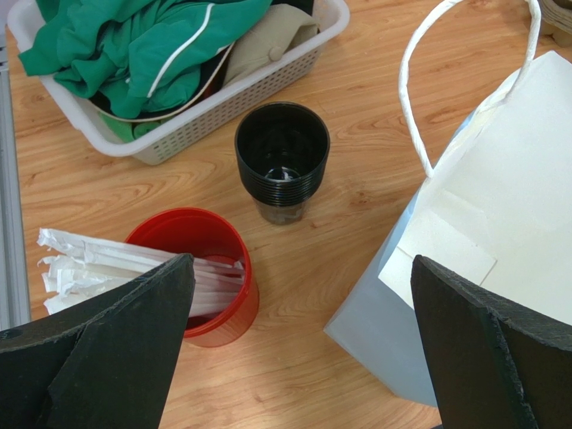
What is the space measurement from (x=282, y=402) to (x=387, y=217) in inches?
9.95

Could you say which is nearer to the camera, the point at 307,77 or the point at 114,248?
the point at 114,248

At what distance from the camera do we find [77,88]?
0.43m

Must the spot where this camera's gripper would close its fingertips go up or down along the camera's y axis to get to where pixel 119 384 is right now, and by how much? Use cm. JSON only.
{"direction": "down", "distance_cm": 1.9}

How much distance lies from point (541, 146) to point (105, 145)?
1.335 feet

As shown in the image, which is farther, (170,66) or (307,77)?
(307,77)

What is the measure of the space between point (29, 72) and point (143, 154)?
0.467 ft

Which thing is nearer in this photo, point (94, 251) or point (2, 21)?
point (94, 251)

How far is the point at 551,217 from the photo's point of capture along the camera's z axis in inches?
13.59

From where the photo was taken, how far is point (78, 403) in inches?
2.96

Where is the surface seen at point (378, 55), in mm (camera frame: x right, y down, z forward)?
(143, -245, 592)

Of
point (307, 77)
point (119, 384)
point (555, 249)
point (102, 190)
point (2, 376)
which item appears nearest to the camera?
point (2, 376)

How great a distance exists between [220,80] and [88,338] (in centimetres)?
41.5

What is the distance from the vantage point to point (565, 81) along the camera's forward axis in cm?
25.7

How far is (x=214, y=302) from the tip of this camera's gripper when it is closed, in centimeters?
24.2

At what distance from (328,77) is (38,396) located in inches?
22.49

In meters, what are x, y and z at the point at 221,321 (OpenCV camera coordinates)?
(-0.051, 0.085, 0.307)

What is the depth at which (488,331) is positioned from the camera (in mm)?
85

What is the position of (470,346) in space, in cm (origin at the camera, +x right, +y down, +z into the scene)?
(4.6, 3.3, 9.4)

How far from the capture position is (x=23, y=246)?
19.70 inches

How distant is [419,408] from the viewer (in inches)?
16.21

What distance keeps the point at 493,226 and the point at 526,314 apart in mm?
391

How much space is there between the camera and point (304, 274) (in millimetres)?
466

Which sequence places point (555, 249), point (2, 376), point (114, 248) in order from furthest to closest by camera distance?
point (555, 249) > point (114, 248) > point (2, 376)

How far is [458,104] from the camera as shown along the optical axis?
0.56 m

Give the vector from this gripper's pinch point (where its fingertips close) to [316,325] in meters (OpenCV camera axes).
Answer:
(0.029, 0.107, 0.295)

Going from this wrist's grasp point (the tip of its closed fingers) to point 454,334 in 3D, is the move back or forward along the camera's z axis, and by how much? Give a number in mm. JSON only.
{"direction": "back", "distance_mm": 45}
